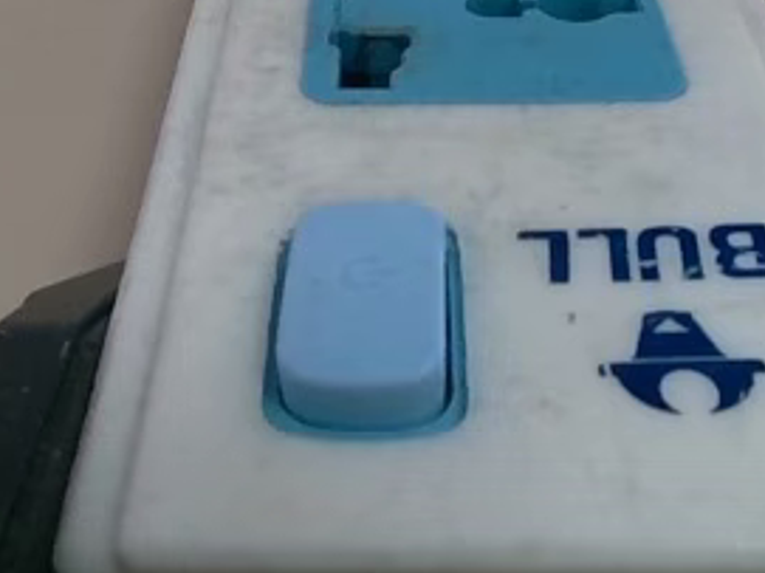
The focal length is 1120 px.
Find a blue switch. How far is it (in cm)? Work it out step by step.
Pixel: (365, 345)
Endpoints: (275, 317), (455, 317)
Apparent size = 455 - 275 = 180 px
Real size ~ 1.1 cm
Depth = focal length * real size / apparent size = 1120 * 1.1 / 180 = 6.8 cm
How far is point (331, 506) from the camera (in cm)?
6.3
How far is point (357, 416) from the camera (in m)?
0.07
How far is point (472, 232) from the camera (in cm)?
7.9
